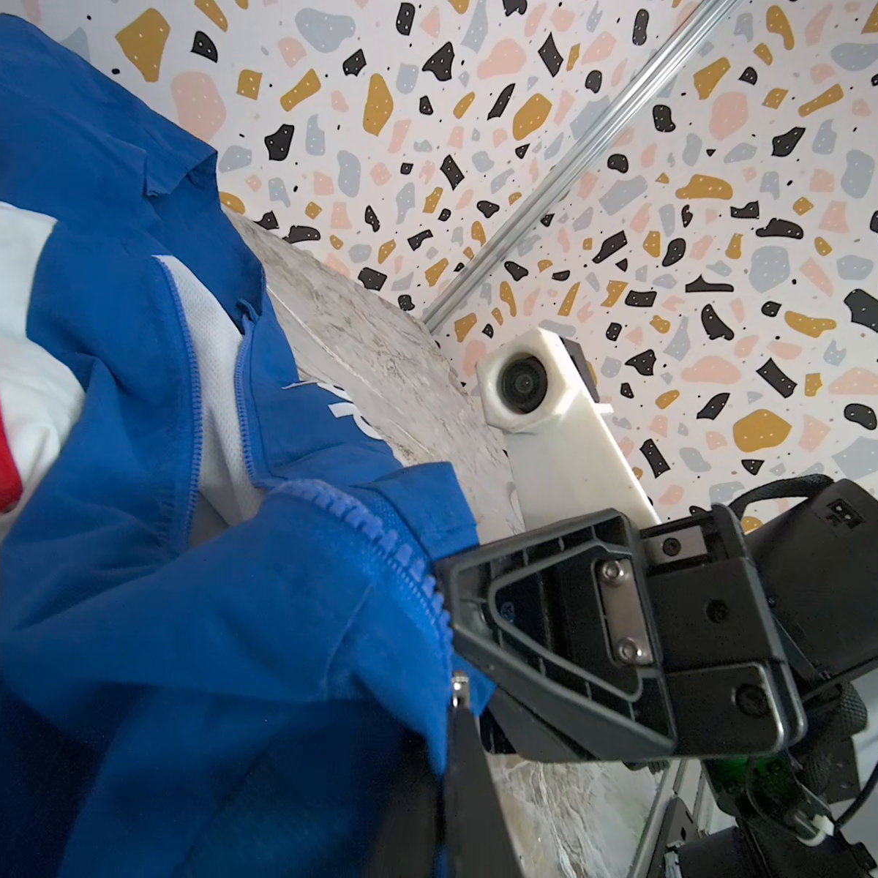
Input: How do I reposition the tool tip sideways and up or down so it's aimed at the zipper teeth @ (334, 501)?
(A) left 0.02 m; up 0.04 m
(B) left 0.02 m; down 0.04 m
Output: (A) left 0.02 m; up 0.04 m
